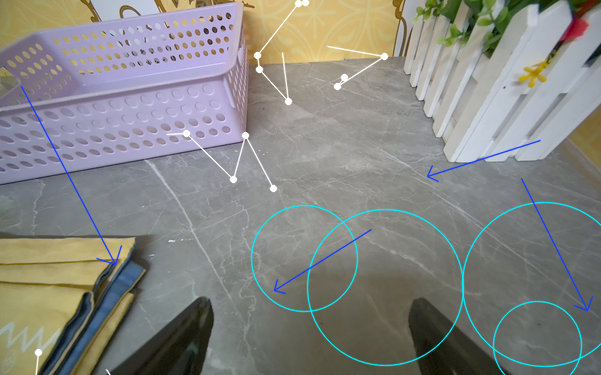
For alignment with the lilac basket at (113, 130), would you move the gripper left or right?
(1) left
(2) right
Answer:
(1)
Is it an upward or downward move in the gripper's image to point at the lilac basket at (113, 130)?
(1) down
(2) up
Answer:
(2)
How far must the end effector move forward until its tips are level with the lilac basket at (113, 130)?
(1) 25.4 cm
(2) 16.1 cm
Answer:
(2)
